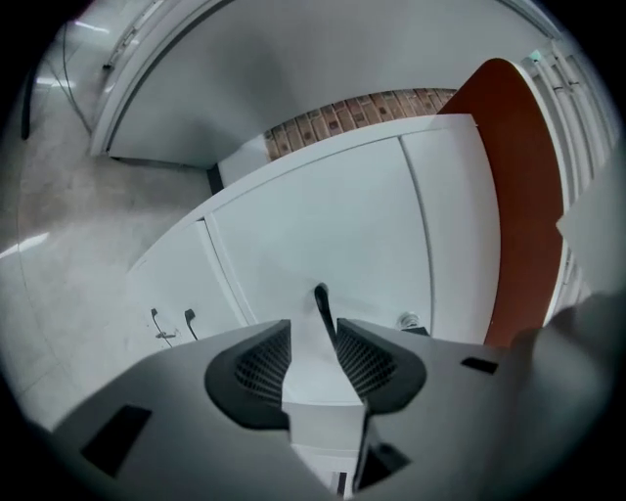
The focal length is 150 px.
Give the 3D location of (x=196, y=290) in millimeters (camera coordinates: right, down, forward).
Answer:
(-140, 48, 145)

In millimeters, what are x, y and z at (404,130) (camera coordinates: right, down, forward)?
(61, -81, 74)

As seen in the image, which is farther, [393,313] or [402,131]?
[393,313]

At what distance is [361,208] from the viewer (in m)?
0.091

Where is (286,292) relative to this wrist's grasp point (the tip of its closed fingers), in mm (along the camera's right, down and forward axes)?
(-30, -19, 6)

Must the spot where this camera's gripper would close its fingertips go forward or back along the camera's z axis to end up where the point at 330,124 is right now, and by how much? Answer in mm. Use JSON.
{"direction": "forward", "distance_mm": 390}

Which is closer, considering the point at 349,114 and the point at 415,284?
the point at 415,284

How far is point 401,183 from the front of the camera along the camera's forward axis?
0.274ft

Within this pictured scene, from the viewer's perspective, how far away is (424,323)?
10.2 centimetres

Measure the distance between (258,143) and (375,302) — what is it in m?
0.753

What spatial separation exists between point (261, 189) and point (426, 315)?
0.166 metres

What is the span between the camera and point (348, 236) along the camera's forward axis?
9.7cm

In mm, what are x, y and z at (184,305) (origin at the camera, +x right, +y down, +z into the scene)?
(-185, 80, 163)

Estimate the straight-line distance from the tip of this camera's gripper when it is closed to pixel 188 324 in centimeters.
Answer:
18.4

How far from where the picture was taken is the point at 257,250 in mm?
111

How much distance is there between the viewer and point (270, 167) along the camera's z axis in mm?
94

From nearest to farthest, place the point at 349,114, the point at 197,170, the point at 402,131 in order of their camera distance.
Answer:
the point at 402,131, the point at 349,114, the point at 197,170

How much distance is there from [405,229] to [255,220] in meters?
0.107

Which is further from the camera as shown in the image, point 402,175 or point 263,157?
point 263,157

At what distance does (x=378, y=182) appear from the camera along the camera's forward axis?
8.6 centimetres

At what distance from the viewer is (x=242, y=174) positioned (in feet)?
1.960

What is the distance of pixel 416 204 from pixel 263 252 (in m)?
0.115

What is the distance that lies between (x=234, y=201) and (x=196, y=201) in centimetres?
65.7

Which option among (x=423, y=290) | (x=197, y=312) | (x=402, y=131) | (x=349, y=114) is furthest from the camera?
(x=349, y=114)

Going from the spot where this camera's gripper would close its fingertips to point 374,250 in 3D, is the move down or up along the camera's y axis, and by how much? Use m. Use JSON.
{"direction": "up", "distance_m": 0.053}

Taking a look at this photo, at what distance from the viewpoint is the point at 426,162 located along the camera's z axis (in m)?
0.077

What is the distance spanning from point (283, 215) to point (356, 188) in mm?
53
